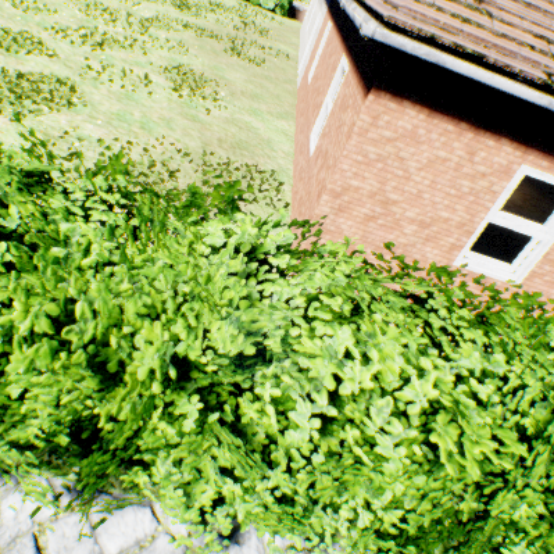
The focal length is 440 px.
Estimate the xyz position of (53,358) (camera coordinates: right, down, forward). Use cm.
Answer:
(-96, 34, 195)

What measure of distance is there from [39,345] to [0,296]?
30 centimetres

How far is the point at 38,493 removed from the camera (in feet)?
9.92

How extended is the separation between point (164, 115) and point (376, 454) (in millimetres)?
8496

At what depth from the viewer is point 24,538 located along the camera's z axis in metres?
3.14

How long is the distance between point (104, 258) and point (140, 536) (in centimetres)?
230

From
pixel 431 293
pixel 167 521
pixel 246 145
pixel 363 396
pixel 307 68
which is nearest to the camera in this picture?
pixel 363 396

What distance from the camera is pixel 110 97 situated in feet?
29.5

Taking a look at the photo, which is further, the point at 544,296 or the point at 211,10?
the point at 211,10

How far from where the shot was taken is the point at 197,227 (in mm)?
2819

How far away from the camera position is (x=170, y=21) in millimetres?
16292

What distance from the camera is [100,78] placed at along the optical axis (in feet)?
31.6

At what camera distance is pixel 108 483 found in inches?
141

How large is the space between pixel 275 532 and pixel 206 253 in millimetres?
2114

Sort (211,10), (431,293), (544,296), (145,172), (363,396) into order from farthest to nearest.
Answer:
(211,10) → (145,172) → (544,296) → (431,293) → (363,396)

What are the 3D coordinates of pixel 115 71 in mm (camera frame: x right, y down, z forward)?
(-3808, -4870, 10042)

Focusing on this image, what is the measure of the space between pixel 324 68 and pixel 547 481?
8806mm

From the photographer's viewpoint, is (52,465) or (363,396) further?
(52,465)

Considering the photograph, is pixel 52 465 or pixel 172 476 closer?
pixel 172 476

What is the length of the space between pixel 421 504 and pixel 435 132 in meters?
3.91

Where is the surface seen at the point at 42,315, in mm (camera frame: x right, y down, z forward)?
(-993, 155, 1905)

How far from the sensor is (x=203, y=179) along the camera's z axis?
297 inches

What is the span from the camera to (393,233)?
596cm
